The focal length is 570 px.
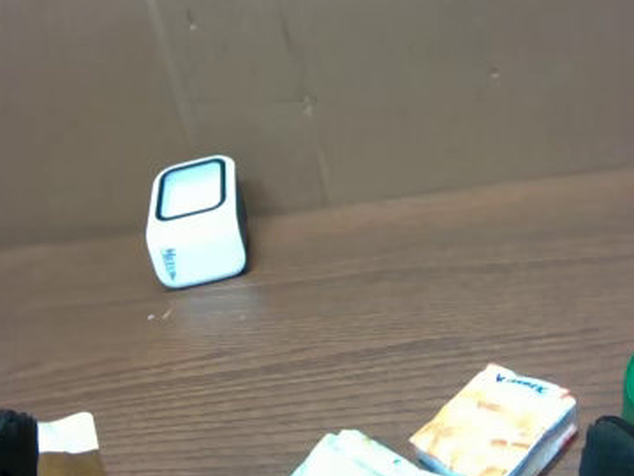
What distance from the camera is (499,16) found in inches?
20.77

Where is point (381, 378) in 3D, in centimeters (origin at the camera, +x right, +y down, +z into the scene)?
(4.2, 9.2, 37.8)

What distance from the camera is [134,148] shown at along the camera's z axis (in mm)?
680

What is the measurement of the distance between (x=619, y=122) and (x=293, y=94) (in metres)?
0.324

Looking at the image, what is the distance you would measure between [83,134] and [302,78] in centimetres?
28.5

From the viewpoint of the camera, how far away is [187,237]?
53.6 centimetres

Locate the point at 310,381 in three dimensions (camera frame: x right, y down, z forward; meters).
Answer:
(-0.004, 0.098, 0.391)

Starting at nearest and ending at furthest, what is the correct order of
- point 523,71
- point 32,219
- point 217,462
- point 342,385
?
point 217,462 → point 342,385 → point 523,71 → point 32,219

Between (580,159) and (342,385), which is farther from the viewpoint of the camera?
(580,159)

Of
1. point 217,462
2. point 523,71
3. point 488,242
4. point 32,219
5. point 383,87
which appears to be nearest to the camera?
point 217,462

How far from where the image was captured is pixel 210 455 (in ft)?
1.151

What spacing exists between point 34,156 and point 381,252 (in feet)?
1.553

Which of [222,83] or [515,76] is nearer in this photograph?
[515,76]

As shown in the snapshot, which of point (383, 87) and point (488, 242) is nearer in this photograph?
point (488, 242)

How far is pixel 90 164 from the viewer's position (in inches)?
27.78

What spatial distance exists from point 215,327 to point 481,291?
0.218 m

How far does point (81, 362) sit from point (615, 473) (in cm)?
46.6

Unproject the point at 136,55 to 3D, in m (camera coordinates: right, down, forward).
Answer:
(-0.199, -0.201, 0.624)

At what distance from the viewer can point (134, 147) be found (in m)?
0.679

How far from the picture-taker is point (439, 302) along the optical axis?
439 mm

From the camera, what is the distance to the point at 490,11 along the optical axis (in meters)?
0.527

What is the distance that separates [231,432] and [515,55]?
0.422 m

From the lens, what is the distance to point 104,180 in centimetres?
71.2
